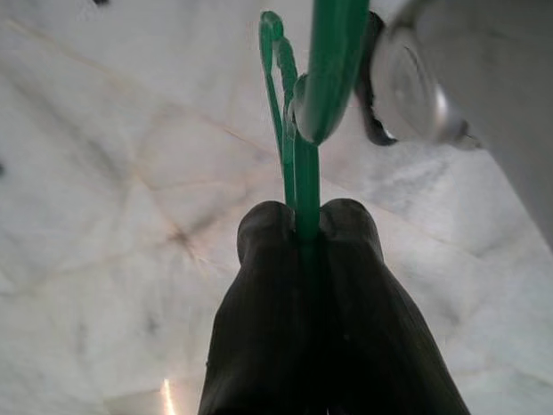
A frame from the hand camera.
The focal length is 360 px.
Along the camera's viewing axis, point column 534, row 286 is 64 centimetres out.
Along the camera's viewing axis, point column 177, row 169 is 62 centimetres out.
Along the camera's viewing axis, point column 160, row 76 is 57 centimetres out.
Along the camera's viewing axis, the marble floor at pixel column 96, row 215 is 68 centimetres out.
